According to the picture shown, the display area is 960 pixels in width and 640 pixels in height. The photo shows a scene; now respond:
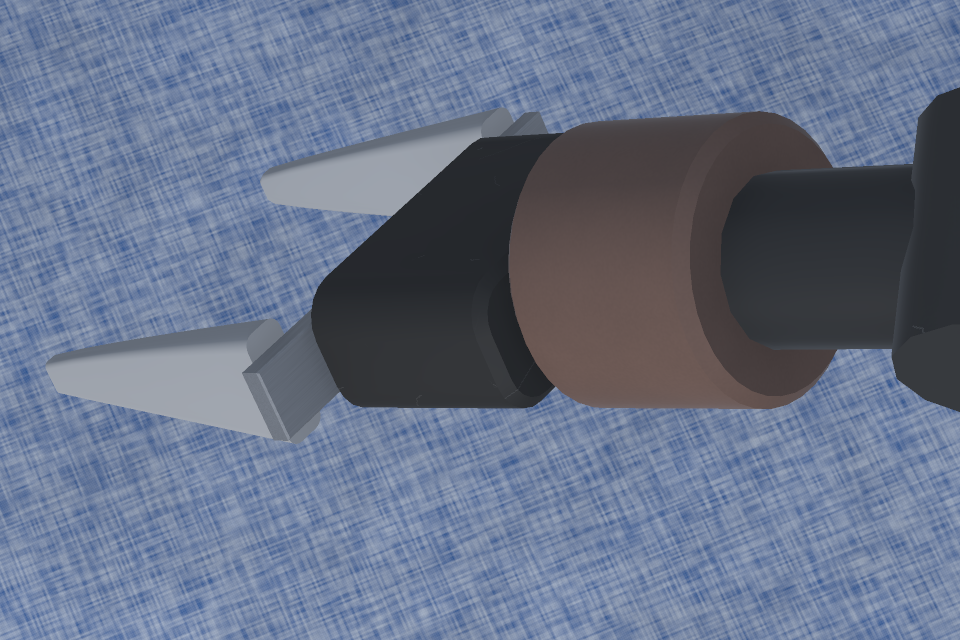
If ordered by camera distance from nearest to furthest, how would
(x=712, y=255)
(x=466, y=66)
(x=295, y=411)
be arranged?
(x=712, y=255)
(x=295, y=411)
(x=466, y=66)

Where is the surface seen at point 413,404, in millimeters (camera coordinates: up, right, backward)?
(-21, -16, -902)

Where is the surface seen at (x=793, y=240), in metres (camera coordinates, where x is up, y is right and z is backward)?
(0.018, 0.071, -0.834)

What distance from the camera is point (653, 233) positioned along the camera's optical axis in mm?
843

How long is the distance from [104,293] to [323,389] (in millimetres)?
427

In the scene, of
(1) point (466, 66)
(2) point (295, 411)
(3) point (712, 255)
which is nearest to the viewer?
(3) point (712, 255)

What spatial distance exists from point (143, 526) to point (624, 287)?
476 mm

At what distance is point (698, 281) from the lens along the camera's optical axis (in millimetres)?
841

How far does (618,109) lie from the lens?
53.53 inches

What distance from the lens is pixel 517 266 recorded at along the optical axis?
870mm

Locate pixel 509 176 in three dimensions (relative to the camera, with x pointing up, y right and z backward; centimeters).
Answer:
(3.6, 0.7, -92.0)

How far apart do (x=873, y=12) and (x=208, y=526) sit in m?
0.317

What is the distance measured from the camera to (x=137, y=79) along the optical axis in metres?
1.362

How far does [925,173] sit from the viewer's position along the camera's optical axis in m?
0.812

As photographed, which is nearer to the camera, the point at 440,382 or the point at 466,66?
the point at 440,382

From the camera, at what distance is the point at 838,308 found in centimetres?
82.9

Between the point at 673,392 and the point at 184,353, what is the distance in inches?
5.24

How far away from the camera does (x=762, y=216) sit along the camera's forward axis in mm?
842

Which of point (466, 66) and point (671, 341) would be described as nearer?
point (671, 341)

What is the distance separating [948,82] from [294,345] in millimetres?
518

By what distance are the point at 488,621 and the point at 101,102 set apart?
24.5 cm

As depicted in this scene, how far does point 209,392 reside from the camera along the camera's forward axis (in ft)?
3.031
